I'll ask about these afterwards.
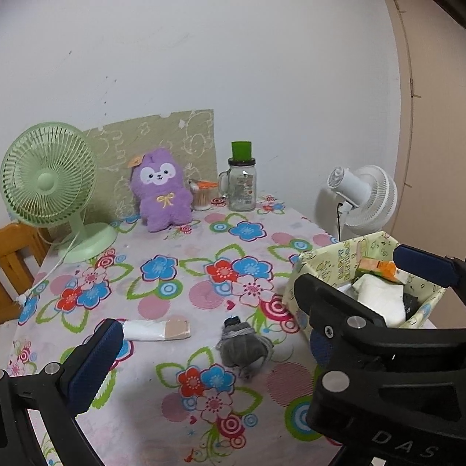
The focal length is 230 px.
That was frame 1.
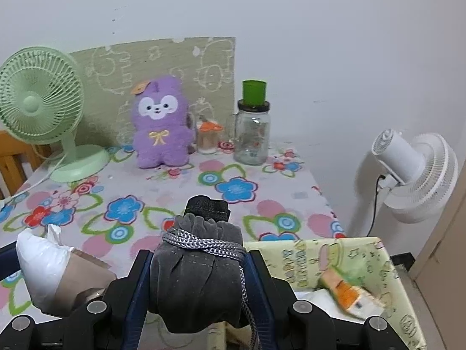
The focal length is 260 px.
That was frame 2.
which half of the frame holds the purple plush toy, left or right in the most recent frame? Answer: left
